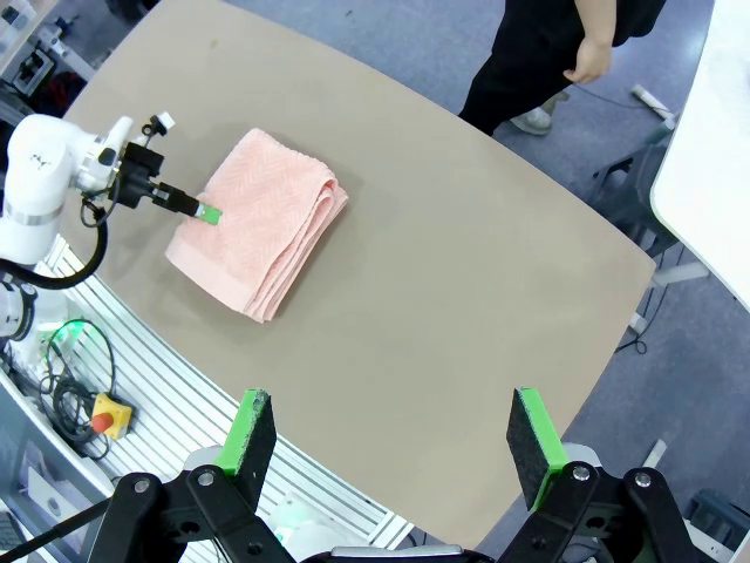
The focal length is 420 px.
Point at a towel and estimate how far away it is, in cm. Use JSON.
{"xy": [277, 196], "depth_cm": 62.0}
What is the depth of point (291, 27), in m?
1.694
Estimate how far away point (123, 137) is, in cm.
47.9
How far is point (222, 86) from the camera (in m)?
0.709
